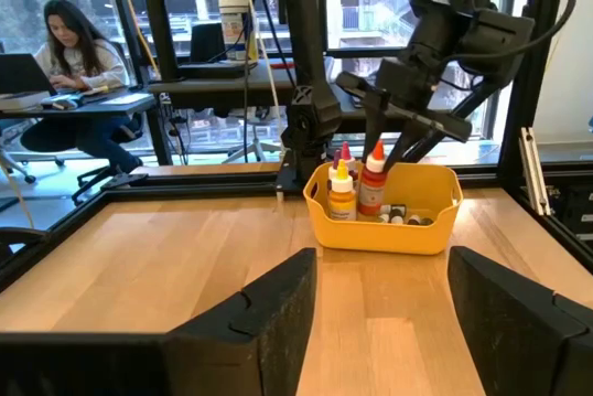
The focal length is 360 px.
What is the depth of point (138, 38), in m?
2.658
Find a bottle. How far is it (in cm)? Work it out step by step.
Location: (374, 178)
Edge pixels: (366, 214), (381, 140)
Size in the image = √((381 − 366)² + (214 − 140)²) = 76 px
Real size ≈ 10.6 cm
Distance from the camera = focal length × real size / size in the image = 360 × 10.6 / 76 = 50.2 cm
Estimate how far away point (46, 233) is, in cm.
49.5
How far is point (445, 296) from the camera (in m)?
0.407
